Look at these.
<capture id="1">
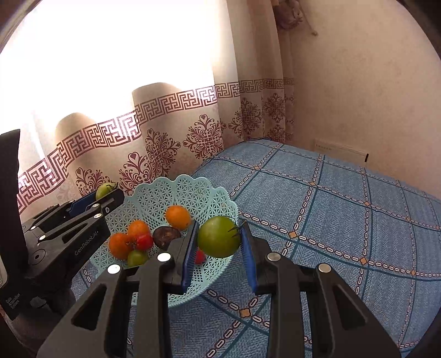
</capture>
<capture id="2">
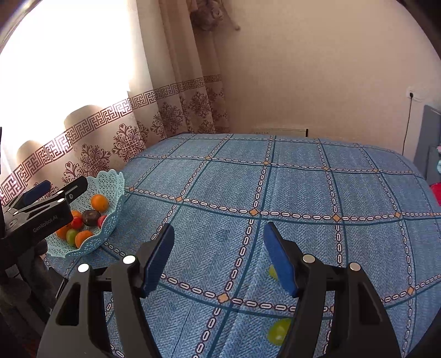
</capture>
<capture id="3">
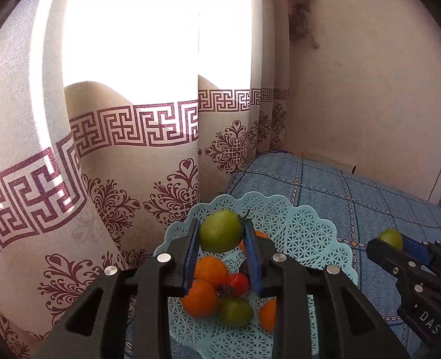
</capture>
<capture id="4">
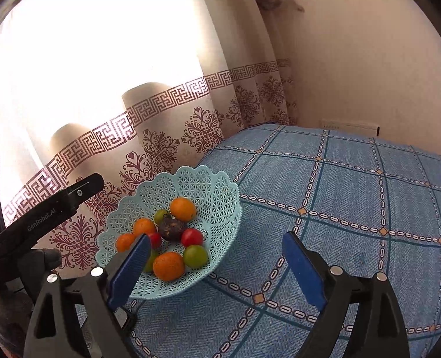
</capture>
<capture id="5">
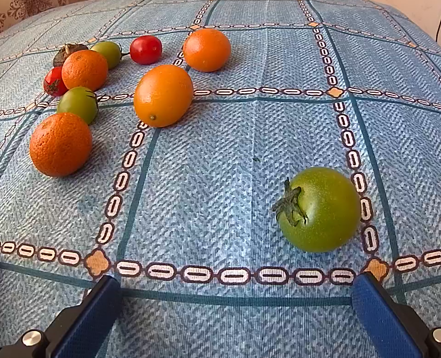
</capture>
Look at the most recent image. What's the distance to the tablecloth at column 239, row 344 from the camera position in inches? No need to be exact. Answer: 4 in
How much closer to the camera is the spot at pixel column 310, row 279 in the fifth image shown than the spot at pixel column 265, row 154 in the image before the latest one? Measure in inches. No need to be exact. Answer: 10 in
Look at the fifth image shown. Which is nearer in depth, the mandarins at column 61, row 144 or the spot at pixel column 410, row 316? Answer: the spot at pixel column 410, row 316
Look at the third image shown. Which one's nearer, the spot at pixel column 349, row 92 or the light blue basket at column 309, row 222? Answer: the light blue basket at column 309, row 222
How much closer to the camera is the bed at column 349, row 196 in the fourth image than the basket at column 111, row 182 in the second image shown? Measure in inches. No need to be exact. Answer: 4 in
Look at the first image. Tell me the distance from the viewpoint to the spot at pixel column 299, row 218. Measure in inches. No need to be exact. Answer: 10 in
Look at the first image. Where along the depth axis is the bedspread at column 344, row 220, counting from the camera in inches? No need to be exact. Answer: 9 in
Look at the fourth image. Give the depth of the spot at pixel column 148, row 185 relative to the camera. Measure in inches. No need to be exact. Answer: 12 in
